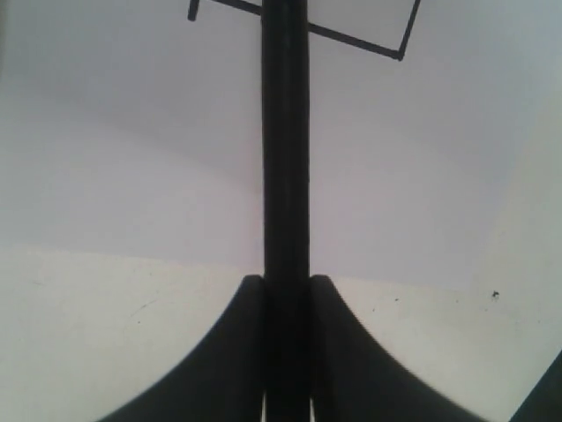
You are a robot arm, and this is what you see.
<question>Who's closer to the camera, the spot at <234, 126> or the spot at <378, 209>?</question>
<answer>spot at <234, 126></answer>
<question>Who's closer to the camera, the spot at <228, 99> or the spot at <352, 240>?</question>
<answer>spot at <228, 99></answer>
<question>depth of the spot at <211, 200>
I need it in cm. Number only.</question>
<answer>17.2</answer>
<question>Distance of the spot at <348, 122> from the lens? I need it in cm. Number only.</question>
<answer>17.6</answer>
